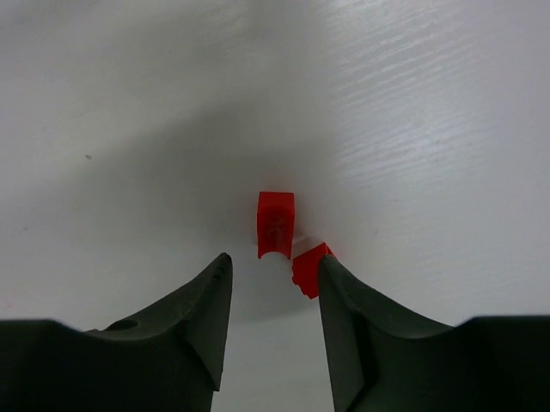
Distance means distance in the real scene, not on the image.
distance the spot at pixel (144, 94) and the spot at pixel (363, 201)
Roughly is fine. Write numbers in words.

Ten centimetres.

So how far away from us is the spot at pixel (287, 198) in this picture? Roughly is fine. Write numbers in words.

Fifteen centimetres.

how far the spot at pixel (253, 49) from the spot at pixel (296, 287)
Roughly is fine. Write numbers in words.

Twelve centimetres.

